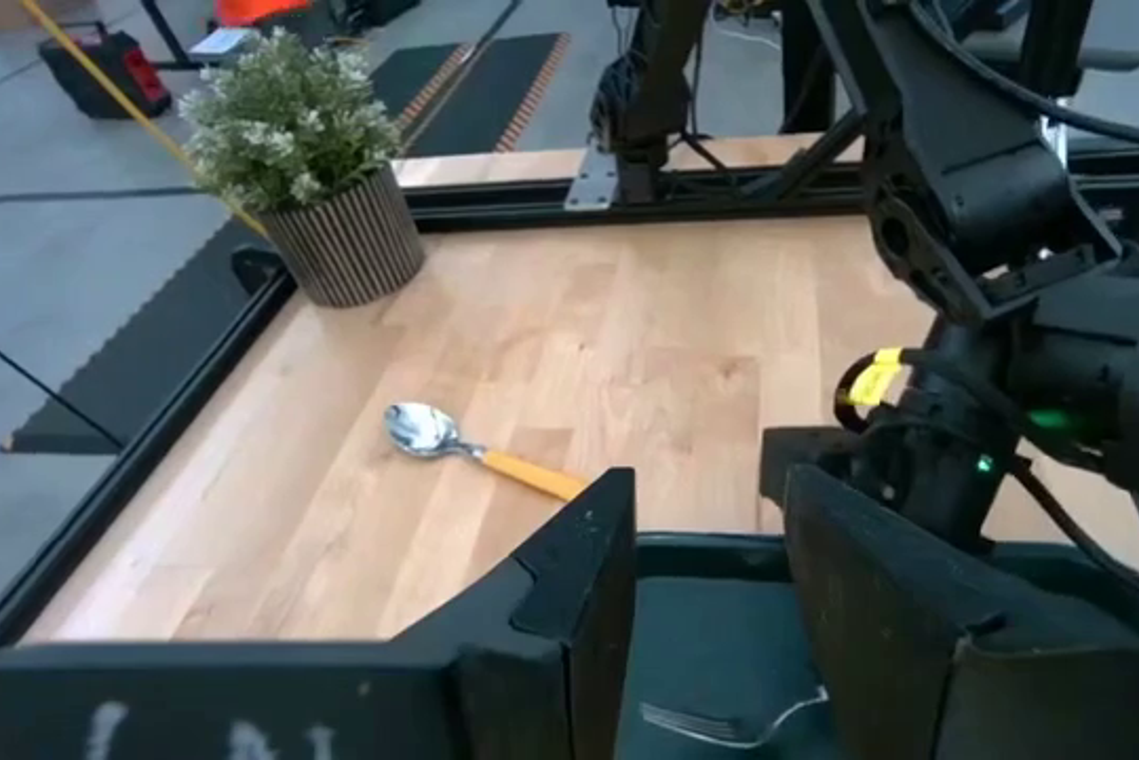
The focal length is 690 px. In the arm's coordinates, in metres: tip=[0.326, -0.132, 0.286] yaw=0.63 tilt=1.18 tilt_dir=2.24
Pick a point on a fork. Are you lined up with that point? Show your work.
Fork: at (697, 729)
Spot straight below the gripper: below the image
Gap right in the image: about -0.014 m
Gap up in the image: about 0.074 m
Image right, in the arm's axes = (cos(yaw), sin(yaw)) = (cos(0.63), sin(0.63)) = (0.808, 0.589)
Image up, in the arm's axes = (-sin(yaw), cos(yaw)) = (-0.589, 0.808)
Move = gap right * image right + gap up * image up = -0.014 * (0.808, 0.589) + 0.074 * (-0.589, 0.808) = (-0.055, 0.052) m
Goal = tip + move = (0.326, -0.132) + (-0.055, 0.052) = (0.271, -0.080) m
Distance to move = sqrt((-0.055)^2 + 0.052^2) = 0.076 m
Lined up (within 0.02 m)? 0.076 >= 0.02, so no
